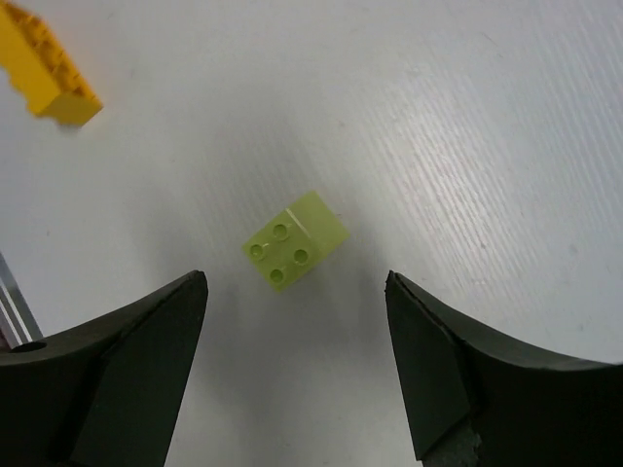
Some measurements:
[INFO] remaining end effector advance to the orange-yellow lego at (42, 72): 10.7 cm
[INFO] the orange-yellow lego at (42, 72) horizontal side vs hand: Left
[INFO] tool tip to the small pale green brick at (306, 231): 5.2 cm
